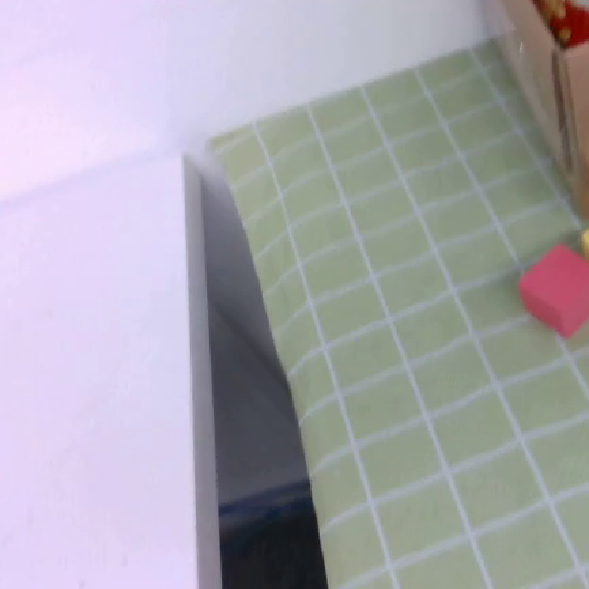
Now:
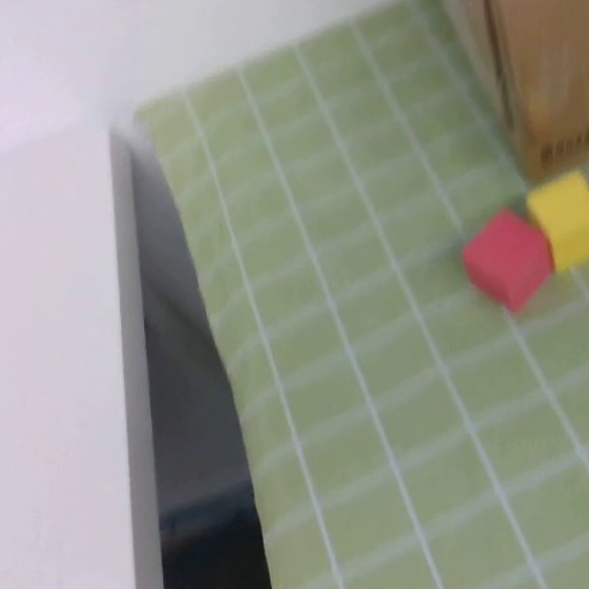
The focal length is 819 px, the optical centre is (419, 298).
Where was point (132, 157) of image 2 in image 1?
[203, 182]
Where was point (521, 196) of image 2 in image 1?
[576, 232]
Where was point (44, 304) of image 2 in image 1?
[117, 311]
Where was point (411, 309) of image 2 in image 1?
[467, 332]
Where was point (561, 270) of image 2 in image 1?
out of view
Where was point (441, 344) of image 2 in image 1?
[495, 367]
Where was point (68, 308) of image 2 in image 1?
[140, 316]
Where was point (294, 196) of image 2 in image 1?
[357, 220]
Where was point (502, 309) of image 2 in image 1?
[555, 336]
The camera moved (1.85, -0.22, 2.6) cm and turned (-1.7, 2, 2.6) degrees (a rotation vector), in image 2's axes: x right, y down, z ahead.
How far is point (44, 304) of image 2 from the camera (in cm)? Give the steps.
Match in image 1: (117, 311)
Lens distortion: small
Corrected for the turn = (117, 311) rotated by (1.7, -2, -2.6) degrees = (85, 301)
Disparity in x = 85 − 44 = 41 px
Pixels from centre = 85 − 419 = -334 px
Depth = (focal length × move right − pixels from centre × move ahead) / disparity = (819 × 1.85 − (-334) × 2.6) / 41 = (1515.15 − (-868.4)) / 41 = 2383.55 / 41 = 58.1 cm
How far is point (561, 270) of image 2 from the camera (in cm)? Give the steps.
Match in image 1: out of view, so can't triangulate
Estimated depth ≈ 49.7 cm
